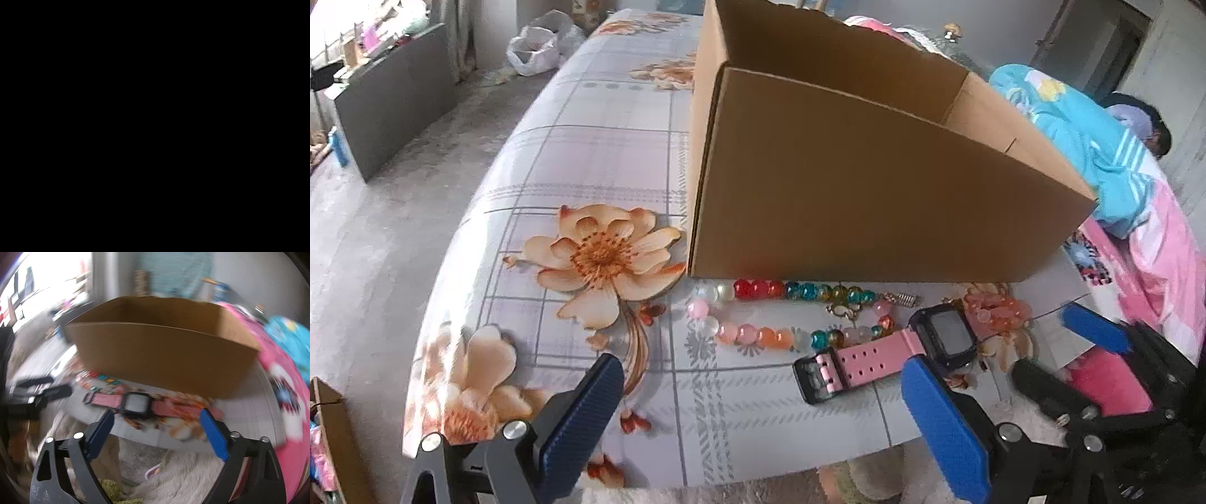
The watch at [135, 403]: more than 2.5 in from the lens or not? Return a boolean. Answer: true
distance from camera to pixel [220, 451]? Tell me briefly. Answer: Looking through the camera, pixel [220, 451] is about 2.8 in away.
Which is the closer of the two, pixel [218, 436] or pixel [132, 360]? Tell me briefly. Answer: Checking pixel [218, 436] against pixel [132, 360], the one with less depth is pixel [218, 436].
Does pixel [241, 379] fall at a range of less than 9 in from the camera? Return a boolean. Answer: true
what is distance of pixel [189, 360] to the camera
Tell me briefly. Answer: In camera coordinates, pixel [189, 360] has a depth of 5.4 in.
